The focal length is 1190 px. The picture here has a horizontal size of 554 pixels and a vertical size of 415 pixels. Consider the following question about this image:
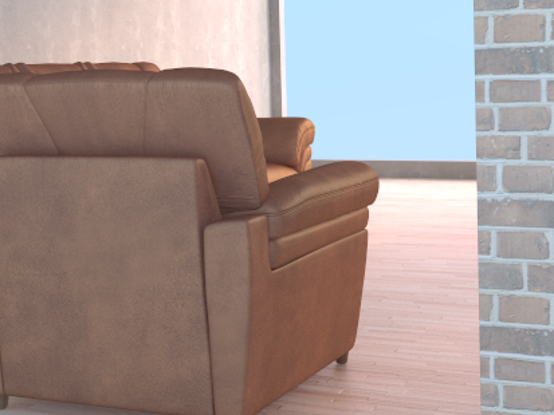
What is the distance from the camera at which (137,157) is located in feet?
9.56

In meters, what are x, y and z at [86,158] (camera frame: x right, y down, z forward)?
(-0.48, -0.12, 2.96)

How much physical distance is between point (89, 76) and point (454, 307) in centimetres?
205

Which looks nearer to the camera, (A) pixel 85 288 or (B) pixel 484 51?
(B) pixel 484 51

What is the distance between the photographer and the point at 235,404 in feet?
9.59

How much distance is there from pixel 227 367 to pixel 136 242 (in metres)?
0.38

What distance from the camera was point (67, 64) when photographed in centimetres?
552

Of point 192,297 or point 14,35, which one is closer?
point 192,297

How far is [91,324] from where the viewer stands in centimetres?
304

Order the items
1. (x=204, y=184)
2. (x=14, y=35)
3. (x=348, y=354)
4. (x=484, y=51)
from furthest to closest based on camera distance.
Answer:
(x=14, y=35) → (x=348, y=354) → (x=204, y=184) → (x=484, y=51)

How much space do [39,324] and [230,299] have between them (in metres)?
0.57

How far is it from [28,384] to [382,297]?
189cm

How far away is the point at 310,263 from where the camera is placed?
3.20 metres

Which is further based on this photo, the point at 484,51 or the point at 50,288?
the point at 50,288

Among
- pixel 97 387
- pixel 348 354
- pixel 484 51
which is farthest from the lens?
pixel 348 354

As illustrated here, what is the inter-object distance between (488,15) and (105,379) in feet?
4.67

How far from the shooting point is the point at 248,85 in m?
9.48

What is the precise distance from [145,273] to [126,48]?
4.97 meters

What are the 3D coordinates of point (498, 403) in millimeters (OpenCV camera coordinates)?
(416, 369, 2311)

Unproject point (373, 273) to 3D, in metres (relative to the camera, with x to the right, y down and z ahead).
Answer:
(0.42, 0.29, 5.25)

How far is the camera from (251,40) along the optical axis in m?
9.50

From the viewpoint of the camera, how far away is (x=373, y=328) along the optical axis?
4.18 m

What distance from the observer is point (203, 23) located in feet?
28.6
